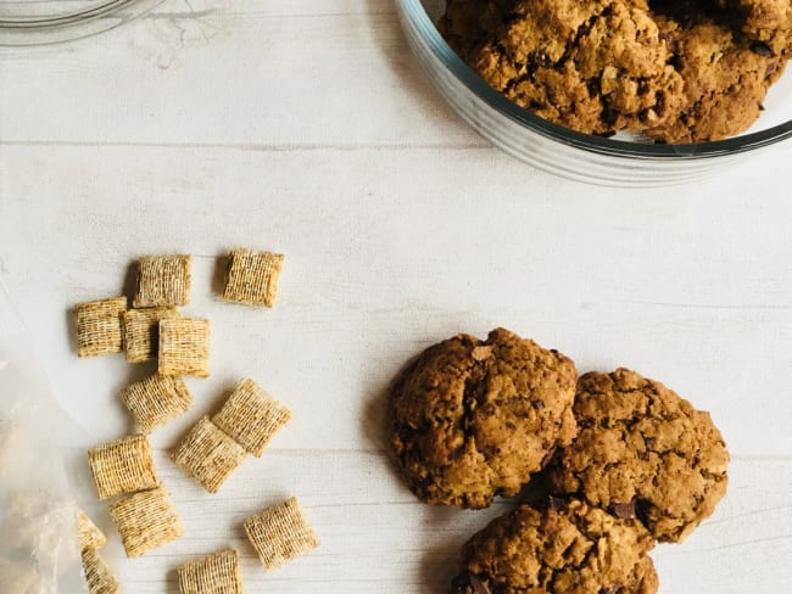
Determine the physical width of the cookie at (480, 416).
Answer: about 7.1 cm
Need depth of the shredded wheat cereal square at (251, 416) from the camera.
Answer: about 48.0 cm
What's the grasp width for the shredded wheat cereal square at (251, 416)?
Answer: about 2.3 cm
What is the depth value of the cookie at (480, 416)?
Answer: about 45.5 cm
